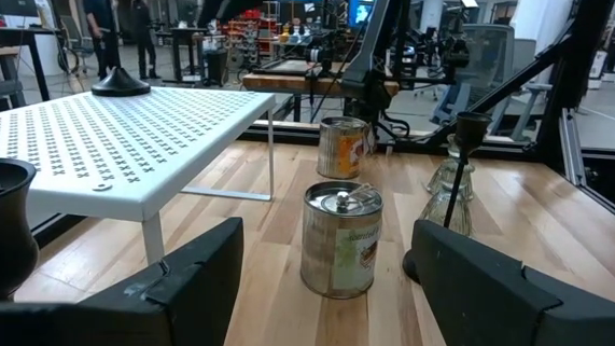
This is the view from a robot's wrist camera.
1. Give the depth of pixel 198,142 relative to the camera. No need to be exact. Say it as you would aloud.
twenty-seven centimetres
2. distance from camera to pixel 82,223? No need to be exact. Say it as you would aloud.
forty-two centimetres
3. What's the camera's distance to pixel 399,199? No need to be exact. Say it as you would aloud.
fifty-three centimetres
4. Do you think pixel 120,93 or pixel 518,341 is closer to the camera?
pixel 518,341
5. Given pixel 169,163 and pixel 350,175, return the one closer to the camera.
pixel 169,163
